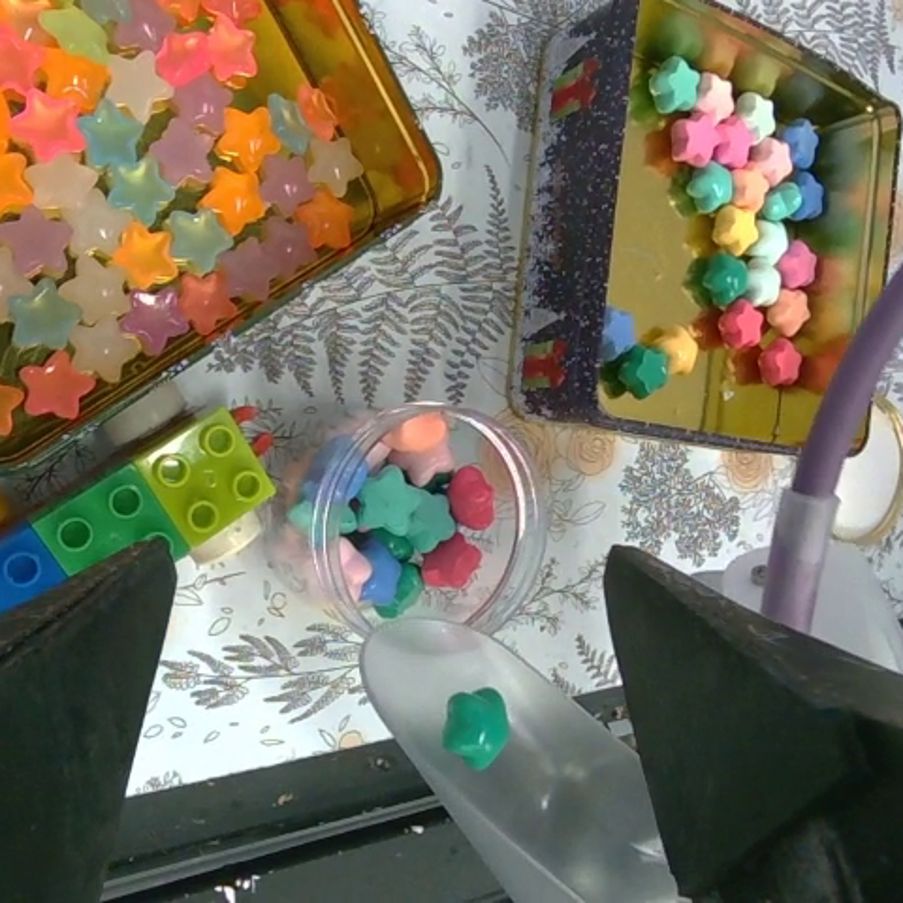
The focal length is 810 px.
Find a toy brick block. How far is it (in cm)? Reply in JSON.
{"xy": [110, 516], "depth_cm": 22.6}
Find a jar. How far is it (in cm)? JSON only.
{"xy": [303, 544], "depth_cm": 27.1}
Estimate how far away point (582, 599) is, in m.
0.370
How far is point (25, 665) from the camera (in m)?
0.091
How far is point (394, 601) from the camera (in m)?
0.292
